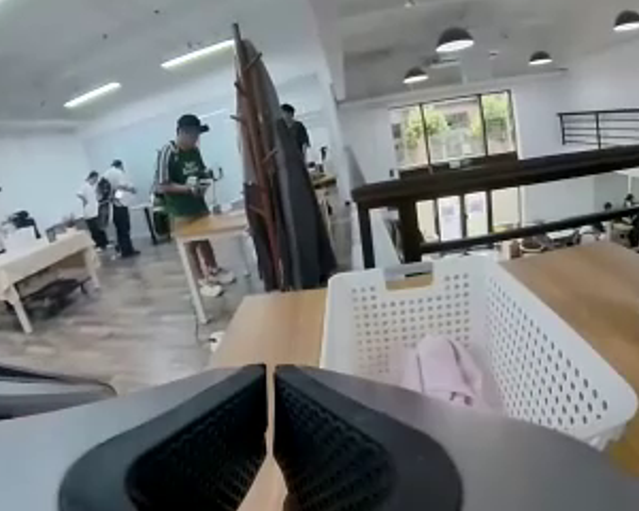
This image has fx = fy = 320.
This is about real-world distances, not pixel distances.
> what is distance between pixel (275, 147) and pixel (399, 1)
Around 5.20 metres, point to point.
> Locate the basket with one point. It may not be in the frame, in which case answer "skip".
(535, 360)
